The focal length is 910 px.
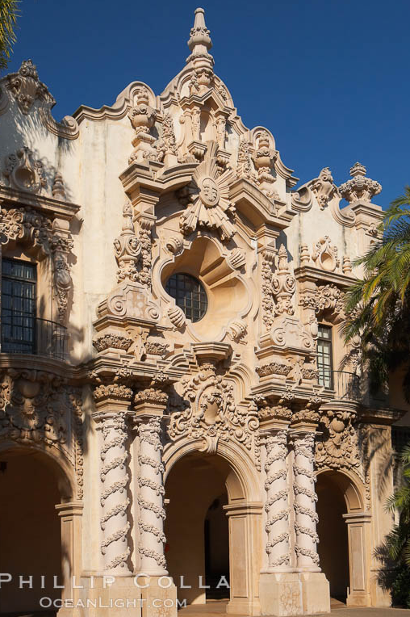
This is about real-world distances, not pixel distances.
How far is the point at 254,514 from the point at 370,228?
10.1m

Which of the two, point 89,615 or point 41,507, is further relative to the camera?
point 41,507

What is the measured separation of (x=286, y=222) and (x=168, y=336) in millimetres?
5121

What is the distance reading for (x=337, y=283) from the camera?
88.3 ft

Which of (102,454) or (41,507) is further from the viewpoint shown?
(41,507)

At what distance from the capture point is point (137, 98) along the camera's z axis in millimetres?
23319

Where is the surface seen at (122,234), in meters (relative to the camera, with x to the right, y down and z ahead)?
(-1.99, -1.77, 21.91)

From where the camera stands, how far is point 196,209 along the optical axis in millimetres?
23715

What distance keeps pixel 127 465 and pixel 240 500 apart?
159 inches

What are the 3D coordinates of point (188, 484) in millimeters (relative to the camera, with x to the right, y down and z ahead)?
(-486, 5153, 26901)

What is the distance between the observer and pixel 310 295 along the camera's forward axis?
85.4ft

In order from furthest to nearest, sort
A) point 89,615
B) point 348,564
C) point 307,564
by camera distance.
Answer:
point 348,564
point 307,564
point 89,615

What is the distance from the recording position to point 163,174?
74.3 feet

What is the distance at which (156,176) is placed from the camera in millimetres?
22619

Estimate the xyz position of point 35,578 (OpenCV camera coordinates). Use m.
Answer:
(-4.44, 7.05, 23.93)

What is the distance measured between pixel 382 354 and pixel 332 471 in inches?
151

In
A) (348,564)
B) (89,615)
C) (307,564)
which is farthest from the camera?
(348,564)

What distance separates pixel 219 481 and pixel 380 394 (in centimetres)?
541

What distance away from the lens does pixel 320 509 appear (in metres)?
29.9

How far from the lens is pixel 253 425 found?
23650 mm

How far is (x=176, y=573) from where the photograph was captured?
26.1m

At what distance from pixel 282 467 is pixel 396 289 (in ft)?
17.6

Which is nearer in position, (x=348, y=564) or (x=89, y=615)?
(x=89, y=615)
